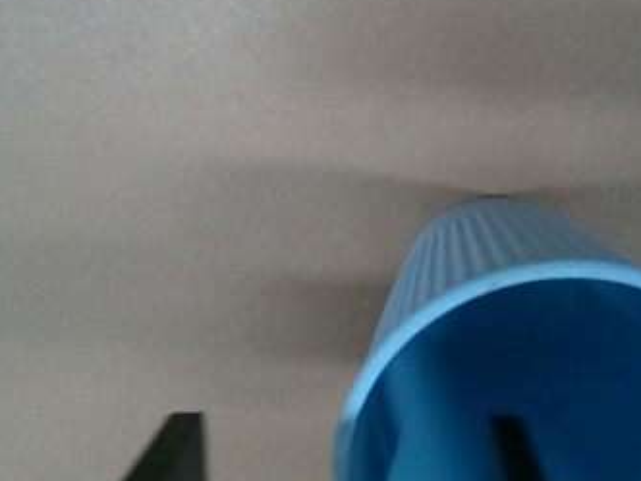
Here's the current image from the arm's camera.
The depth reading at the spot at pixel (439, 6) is 8.1 inches.
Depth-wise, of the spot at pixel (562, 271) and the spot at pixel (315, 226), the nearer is the spot at pixel (562, 271).
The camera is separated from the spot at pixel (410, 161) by 8.6 inches.
